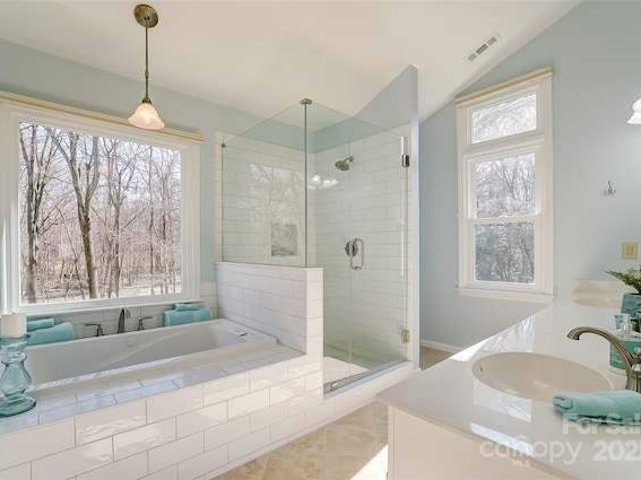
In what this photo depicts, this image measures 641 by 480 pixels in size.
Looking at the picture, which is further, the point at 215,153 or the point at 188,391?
the point at 215,153

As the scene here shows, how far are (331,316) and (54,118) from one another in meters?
2.50

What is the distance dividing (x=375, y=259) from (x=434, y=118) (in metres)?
1.84

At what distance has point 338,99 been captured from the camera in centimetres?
304

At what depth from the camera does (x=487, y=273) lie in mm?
3126

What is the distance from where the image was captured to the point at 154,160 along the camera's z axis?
2652 mm

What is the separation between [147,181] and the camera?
8.58ft

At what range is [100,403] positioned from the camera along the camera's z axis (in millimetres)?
1359

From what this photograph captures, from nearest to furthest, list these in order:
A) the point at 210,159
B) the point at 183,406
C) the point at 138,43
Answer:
the point at 183,406, the point at 138,43, the point at 210,159

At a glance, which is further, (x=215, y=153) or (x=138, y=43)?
(x=215, y=153)

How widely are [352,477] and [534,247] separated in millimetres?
2481

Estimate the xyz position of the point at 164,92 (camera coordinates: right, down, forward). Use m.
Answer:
(-1.36, -1.29, 2.62)

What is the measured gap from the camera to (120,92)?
242 cm

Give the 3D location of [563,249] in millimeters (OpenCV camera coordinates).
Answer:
(2102, 78, 2650)

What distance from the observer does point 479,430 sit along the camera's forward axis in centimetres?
66

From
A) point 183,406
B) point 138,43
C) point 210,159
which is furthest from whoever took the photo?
point 210,159

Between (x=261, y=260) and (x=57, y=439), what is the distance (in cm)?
162

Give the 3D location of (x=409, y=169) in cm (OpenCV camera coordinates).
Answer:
(80, -63, 274)

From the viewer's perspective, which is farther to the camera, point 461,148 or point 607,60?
point 461,148

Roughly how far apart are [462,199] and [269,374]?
2.60m

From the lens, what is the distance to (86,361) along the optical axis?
81.4 inches

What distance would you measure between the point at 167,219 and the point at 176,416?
5.70 ft

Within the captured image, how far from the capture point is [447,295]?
3.38 meters
